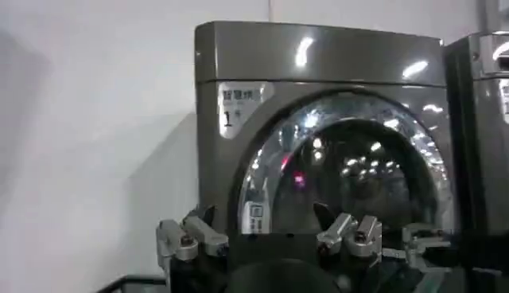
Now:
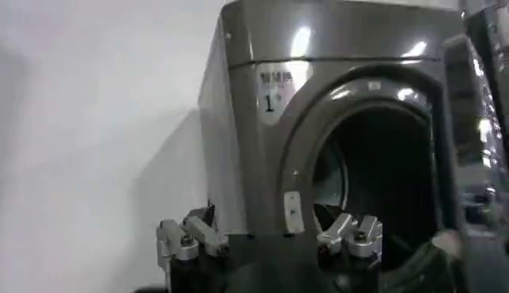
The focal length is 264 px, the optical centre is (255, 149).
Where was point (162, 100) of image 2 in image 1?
[162, 103]
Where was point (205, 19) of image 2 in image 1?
hidden
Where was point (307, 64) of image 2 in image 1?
[269, 84]
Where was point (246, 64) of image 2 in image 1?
[211, 82]
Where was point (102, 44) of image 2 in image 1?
[111, 47]
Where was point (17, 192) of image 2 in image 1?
[22, 179]
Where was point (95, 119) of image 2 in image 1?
[98, 117]
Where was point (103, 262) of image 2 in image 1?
[94, 251]
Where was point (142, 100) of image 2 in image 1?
[143, 102]
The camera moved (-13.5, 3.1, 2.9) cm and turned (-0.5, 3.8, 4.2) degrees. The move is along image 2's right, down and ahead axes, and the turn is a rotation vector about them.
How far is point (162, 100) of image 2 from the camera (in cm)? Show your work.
In image 1: (162, 103)
Lens distortion: small
Corrected for the turn = (162, 103) rotated by (0.5, -3.8, -4.2) degrees = (138, 107)
Shift in x = 138 - 162 = -24 px
Pixels from centre = 138 - 255 = -117 px
Depth = (focal length * move right - pixels from centre * move ahead) / shift = (264 * (-13.5) - (-117) * 2.9) / (-24) = (-3564 - (-339.3)) / (-24) = -3224.7 / (-24) = 134.4 cm
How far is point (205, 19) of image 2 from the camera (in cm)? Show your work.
In image 1: hidden, so can't triangulate
Depth: about 141.8 cm
